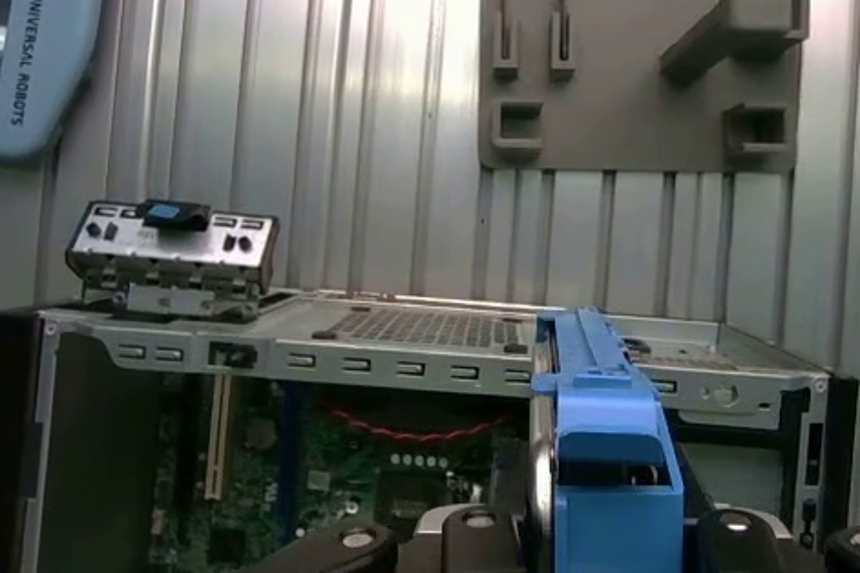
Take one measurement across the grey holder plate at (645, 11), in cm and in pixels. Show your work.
Physical size ≈ 19.9 cm
Opposite edges: (482, 3), (807, 3)
Size in pixels = 807 - 482 = 325 px
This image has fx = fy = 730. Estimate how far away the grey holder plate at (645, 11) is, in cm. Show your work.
Depth = focal length * physical size / size in pixels = 730 * 19.9 / 325 = 44.7 cm
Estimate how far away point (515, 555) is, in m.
0.10
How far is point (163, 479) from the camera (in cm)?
43.4
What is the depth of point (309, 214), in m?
0.46
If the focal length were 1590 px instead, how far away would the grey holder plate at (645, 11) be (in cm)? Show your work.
Depth = focal length * physical size / size in pixels = 1590 * 19.9 / 325 = 97.4 cm
